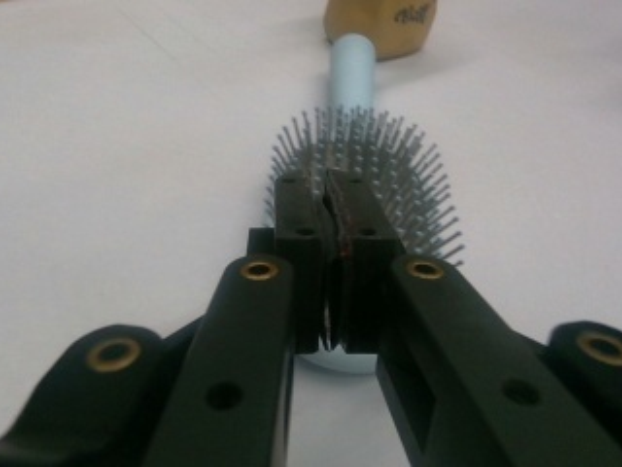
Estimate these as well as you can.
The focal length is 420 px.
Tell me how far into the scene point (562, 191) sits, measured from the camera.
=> 9.1 inches
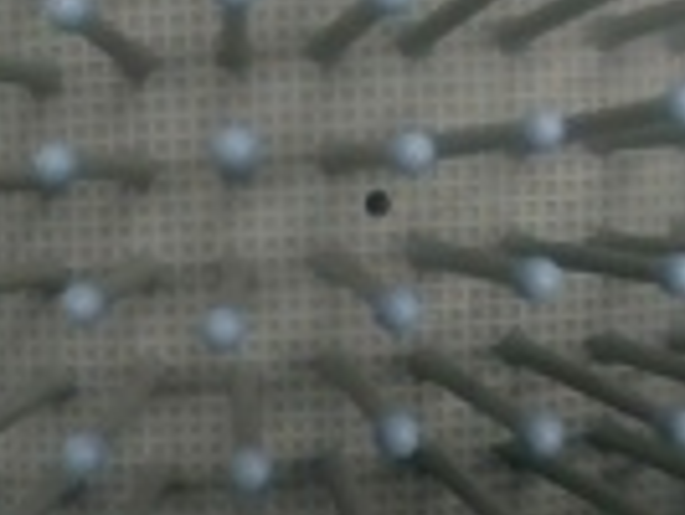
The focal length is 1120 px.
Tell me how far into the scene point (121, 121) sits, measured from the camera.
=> 2.9 inches
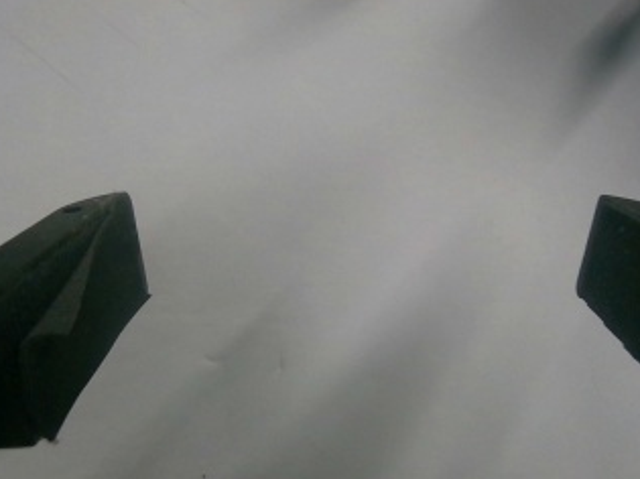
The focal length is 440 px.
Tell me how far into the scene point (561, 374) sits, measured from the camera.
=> 5.2 inches
